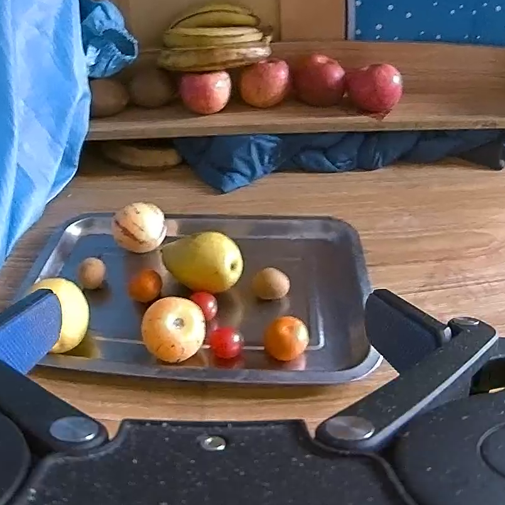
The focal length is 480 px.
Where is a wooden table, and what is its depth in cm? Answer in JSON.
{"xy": [478, 225], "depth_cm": 44.5}
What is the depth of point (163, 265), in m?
0.437
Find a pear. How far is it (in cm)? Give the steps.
Position in the image: (205, 261)
Opposite edges: (169, 273), (241, 254)
Size in pixels = √((241 - 169)² + (273 - 254)²) = 74 px
Real size ≈ 6.1 cm
Depth = focal length × real size / size in pixels = 480 × 6.1 / 74 = 39.6 cm
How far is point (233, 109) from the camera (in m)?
0.574
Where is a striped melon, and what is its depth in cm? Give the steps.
Position in the image: (139, 227)
Opposite edges: (111, 235), (165, 222)
Size in pixels = √((165 - 111)² + (235 - 222)²) = 56 px
Real size ≈ 5.1 cm
Depth = focal length × real size / size in pixels = 480 × 5.1 / 56 = 43.7 cm
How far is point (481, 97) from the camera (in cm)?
57.3
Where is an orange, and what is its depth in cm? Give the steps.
Position in the image: (286, 340)
Opposite edges: (266, 328), (305, 348)
Size in pixels = √((305 - 266)² + (348 - 328)²) = 44 px
Real size ≈ 3.2 cm
Depth = focal length × real size / size in pixels = 480 × 3.2 / 44 = 34.9 cm
